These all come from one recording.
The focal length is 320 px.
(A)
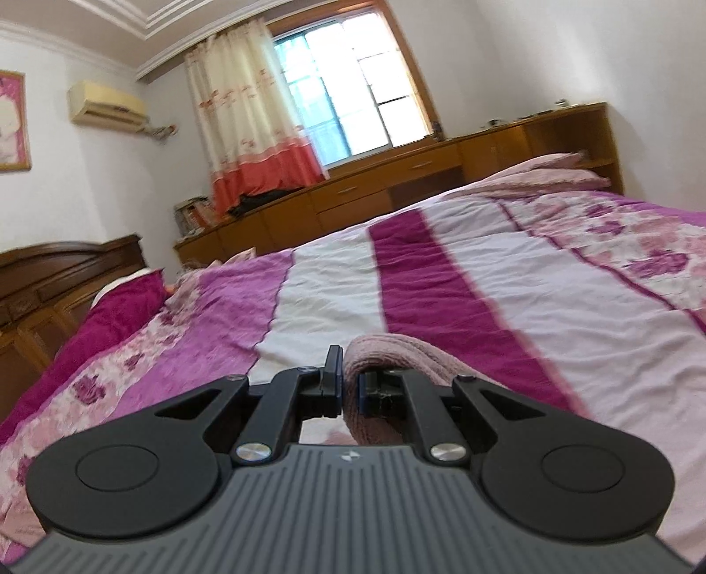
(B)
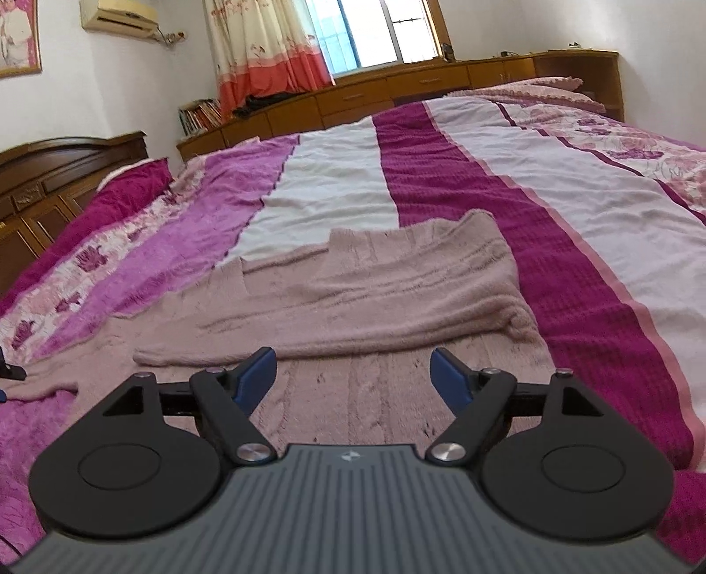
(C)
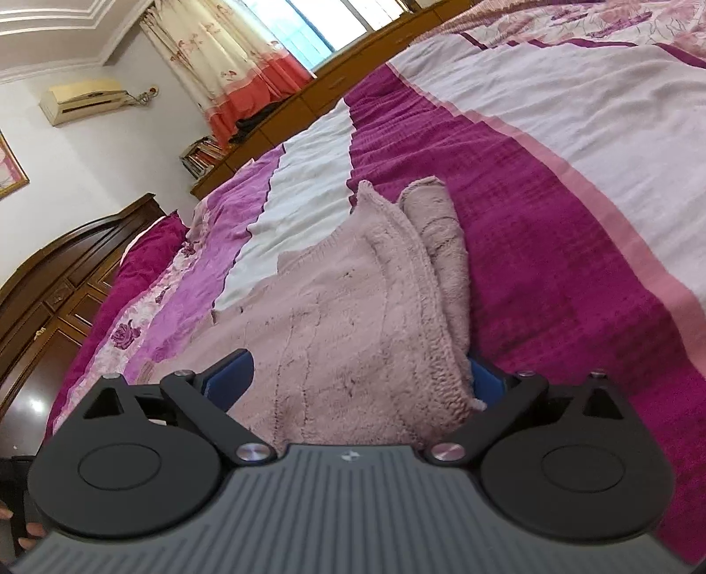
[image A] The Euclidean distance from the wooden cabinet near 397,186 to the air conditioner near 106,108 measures 2.21 meters.
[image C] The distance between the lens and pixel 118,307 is 0.95 meters.
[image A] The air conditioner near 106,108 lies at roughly 1.57 meters from the camera.
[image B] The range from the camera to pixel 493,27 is 2.08 meters.
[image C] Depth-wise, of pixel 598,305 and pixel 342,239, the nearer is pixel 598,305.
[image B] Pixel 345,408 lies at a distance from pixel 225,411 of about 0.14 meters.
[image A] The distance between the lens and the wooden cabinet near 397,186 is 2.31 meters.
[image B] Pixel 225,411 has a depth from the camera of 0.07 meters.
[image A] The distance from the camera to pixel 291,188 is 2.46 meters.
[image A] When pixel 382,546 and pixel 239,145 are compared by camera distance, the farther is pixel 239,145.
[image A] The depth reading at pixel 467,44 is 2.29 meters.
